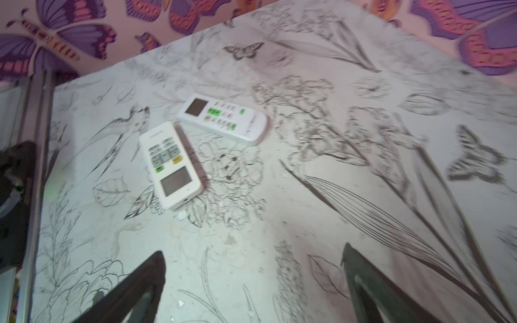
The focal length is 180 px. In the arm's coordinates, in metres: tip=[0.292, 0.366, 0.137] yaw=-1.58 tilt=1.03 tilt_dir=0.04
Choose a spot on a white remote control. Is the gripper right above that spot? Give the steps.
White remote control: at (237, 121)
Spot straight below the gripper: (261, 271)
Error right in the image ≈ -0.030 m
Error up in the image ≈ 0.186 m
Image right, in the arm's axes = (cos(yaw), sin(yaw)) = (cos(-1.58), sin(-1.58)) = (-0.009, -1.000)
Image up, in the arm's axes = (-sin(yaw), cos(yaw)) = (1.000, -0.009)
Move = error right · image right + error up · image up = -0.030 · (-0.009, -1.000) + 0.186 · (1.000, -0.009) = (0.186, 0.028) m
Target = tip + move = (0.292, 0.366) + (0.186, 0.028) = (0.478, 0.394) m
Length of the move = √(0.186² + 0.028²) = 0.188 m
Lined up (within 0.02 m)? 0.188 ≥ 0.02, so no
